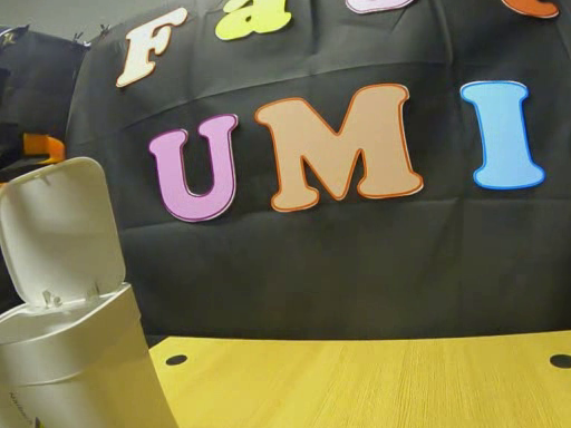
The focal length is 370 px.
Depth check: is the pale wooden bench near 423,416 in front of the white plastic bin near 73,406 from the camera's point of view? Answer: nope
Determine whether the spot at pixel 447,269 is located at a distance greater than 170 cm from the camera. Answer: nope
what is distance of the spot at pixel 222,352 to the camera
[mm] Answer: about 789 mm
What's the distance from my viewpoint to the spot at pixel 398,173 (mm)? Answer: about 763 mm
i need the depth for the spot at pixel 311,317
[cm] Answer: about 83.1 cm
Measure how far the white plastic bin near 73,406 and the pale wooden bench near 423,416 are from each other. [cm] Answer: about 46.3 cm
